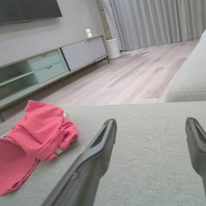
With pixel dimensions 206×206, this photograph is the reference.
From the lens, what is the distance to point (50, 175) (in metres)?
0.30

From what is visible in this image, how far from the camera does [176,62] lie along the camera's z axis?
6.561 ft

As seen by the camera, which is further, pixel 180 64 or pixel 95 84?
pixel 95 84

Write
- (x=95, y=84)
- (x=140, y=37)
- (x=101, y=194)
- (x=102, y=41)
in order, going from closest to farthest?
(x=101, y=194) → (x=95, y=84) → (x=102, y=41) → (x=140, y=37)

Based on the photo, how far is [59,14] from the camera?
9.037 feet

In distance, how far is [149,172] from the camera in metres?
0.22

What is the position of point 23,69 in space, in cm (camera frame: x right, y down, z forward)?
(-87.4, -37.0, 225.0)

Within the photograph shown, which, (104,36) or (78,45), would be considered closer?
(78,45)

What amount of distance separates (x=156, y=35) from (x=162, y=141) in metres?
3.69

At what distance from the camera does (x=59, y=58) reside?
241.5 cm

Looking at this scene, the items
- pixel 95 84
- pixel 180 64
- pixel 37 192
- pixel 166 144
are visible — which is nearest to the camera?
pixel 166 144

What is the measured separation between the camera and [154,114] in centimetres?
36.2

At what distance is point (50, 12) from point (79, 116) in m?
2.58

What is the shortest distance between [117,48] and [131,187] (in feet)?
11.18

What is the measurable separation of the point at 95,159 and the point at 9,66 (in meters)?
2.39

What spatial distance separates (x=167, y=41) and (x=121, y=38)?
1064 millimetres

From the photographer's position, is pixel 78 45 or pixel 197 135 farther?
pixel 78 45

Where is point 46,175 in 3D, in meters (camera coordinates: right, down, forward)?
(-0.088, 0.117, 0.303)

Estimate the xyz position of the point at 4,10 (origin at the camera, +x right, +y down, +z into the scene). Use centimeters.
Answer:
(-105.8, -100.9, 222.1)

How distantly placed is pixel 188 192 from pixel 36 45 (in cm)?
274.5

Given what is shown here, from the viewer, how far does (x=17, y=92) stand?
2.15 metres

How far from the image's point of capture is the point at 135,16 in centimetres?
359.0

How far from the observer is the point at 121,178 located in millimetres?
231
